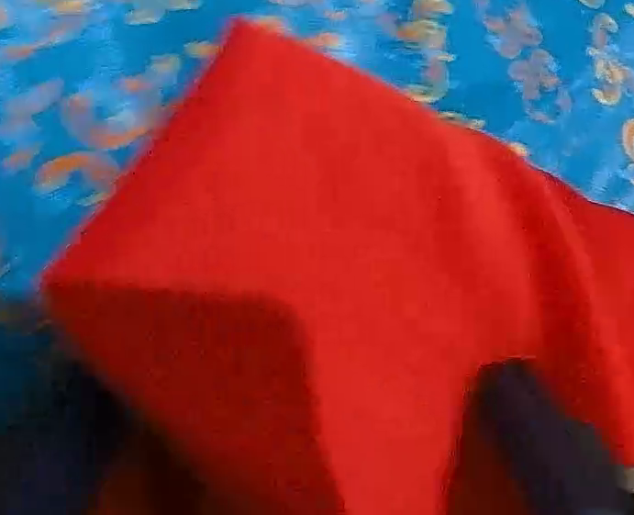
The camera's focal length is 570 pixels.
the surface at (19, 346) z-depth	95 millimeters
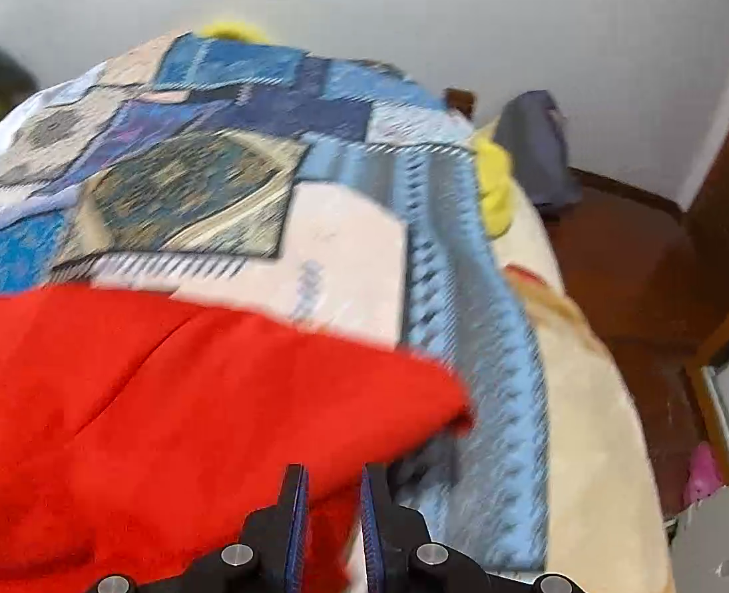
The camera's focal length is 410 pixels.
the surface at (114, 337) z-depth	201 millimeters
